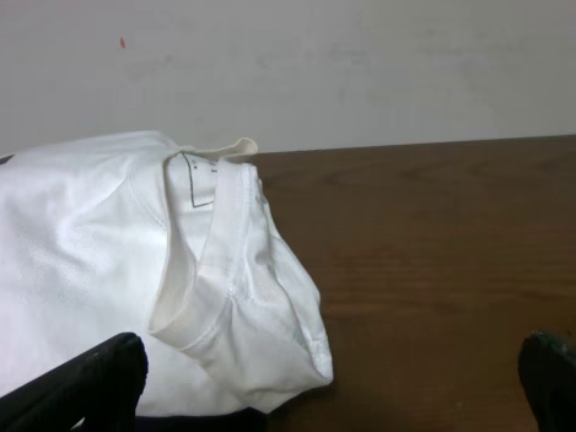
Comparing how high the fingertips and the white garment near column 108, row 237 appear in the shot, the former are lower.
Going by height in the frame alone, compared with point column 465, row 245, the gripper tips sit lower.
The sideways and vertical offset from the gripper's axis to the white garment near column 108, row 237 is 4 inches to the left and 1 inch down.
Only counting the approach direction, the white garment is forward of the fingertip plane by 4 inches.
